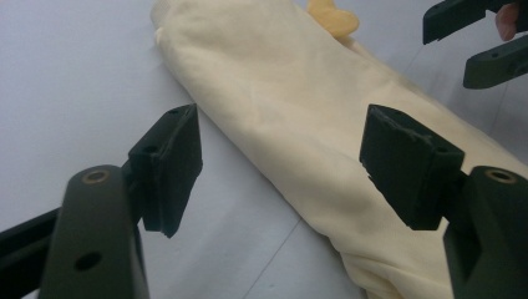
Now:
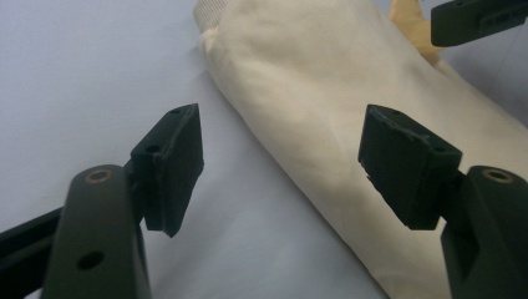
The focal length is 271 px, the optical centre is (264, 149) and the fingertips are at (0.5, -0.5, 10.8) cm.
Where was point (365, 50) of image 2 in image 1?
[276, 35]
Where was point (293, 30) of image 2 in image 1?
[218, 23]
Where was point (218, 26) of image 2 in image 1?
[164, 24]
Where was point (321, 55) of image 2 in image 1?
[242, 40]
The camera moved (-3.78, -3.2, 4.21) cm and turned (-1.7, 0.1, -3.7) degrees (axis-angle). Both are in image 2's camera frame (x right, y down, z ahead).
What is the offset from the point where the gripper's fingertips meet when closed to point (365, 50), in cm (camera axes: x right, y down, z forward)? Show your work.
Match in image 1: (276, 35)
Lens distortion: small
Without the rotation = (276, 35) rotated by (1.7, -0.1, 3.7) degrees = (283, 26)
Disparity in x = 283 − 365 = -82 px
Pixels from centre = 283 − 264 = 19 px
Depth = (focal length × move right − pixels from centre × move ahead) / disparity = (271 × (-3.78) − 19 × 4.21) / (-82) = (-1024.38 − 79.99) / (-82) = -1104.37 / (-82) = 13.5 cm
Right of the camera = (x − centre x) × depth / focal length = (365 − 264) × 13.5 / 271 = 5.0 cm
Down from the camera = (y − centre y) × depth / focal length = (50 − 149) × 13.5 / 271 = -4.9 cm
From the fingertips = (right, down, depth) − fingertips = (5.0, -4.9, 13.5) − (0.5, -0.5, 10.8) = (4.5, -4.4, 2.7) cm
Between the fingers? no
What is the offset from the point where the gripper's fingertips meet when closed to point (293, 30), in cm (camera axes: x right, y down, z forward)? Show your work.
Match in image 1: (218, 23)
Lens distortion: small
Without the rotation = (218, 23) rotated by (1.7, -0.1, 3.7) degrees = (225, 10)
Disparity in x = 225 − 293 = -68 px
Pixels from centre = 225 − 264 = -39 px
Depth = (focal length × move right − pixels from centre × move ahead) / disparity = (271 × (-3.78) − (-39) × 4.21) / (-68) = (-1024.38 − (-164.19)) / (-68) = -860.19 / (-68) = 12.6 cm
Right of the camera = (x − centre x) × depth / focal length = (293 − 264) × 12.6 / 271 = 1.3 cm
Down from the camera = (y − centre y) × depth / focal length = (30 − 149) × 12.6 / 271 = -5.5 cm
From the fingertips = (right, down, depth) − fingertips = (1.3, -5.5, 12.6) − (0.5, -0.5, 10.8) = (0.8, -5.0, 1.8) cm
Between the fingers? no
